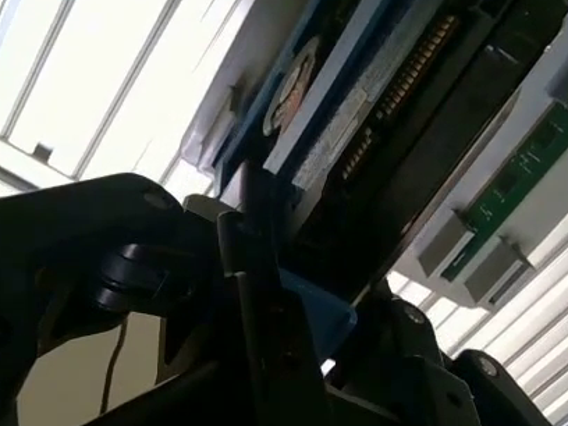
Question: closer to camera: the green memory strip at x=531, y=163 or pixel x=366, y=177?
A. pixel x=366, y=177 B. the green memory strip at x=531, y=163
Answer: A. pixel x=366, y=177

Question: closer to camera: pixel x=295, y=87 or pixel x=269, y=272?
A. pixel x=269, y=272 B. pixel x=295, y=87
Answer: A. pixel x=269, y=272

Question: closer to camera: pixel x=41, y=183 or pixel x=368, y=365?
A. pixel x=368, y=365 B. pixel x=41, y=183
Answer: A. pixel x=368, y=365

Question: closer to camera: pixel x=506, y=347 or pixel x=409, y=46?
A. pixel x=409, y=46 B. pixel x=506, y=347
Answer: A. pixel x=409, y=46

